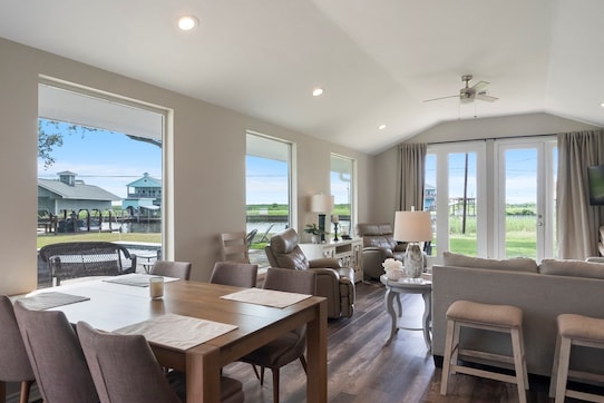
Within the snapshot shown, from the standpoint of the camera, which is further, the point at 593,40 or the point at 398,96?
the point at 398,96

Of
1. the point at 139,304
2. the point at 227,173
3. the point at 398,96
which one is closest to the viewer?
the point at 139,304

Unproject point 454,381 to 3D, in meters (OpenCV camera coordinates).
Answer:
(1.14, 1.35, 2.72)

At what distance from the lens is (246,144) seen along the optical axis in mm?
4823

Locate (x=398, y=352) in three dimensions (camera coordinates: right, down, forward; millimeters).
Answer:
(862, 1346, 3266)

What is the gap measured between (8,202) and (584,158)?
24.7 feet

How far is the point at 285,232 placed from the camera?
4595 millimetres

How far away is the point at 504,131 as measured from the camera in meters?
6.83

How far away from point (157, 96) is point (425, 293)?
120 inches

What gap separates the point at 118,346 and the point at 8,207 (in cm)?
183

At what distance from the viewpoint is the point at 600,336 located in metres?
2.02

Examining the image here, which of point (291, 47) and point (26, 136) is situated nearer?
point (26, 136)

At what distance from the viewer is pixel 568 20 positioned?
2.97 metres

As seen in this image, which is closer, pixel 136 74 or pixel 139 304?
pixel 139 304

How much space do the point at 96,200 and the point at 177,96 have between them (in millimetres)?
1263

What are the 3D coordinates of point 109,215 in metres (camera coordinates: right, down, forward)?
(-1.70, 0.13, 3.44)

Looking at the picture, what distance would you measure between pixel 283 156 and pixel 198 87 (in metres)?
1.99

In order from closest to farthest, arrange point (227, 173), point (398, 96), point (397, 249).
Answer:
point (227, 173), point (398, 96), point (397, 249)

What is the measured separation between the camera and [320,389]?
217 cm

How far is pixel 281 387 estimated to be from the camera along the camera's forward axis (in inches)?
105

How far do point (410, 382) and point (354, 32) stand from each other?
10.2ft

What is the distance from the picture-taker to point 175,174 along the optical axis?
3763 mm

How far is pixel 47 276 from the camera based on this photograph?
2.95m
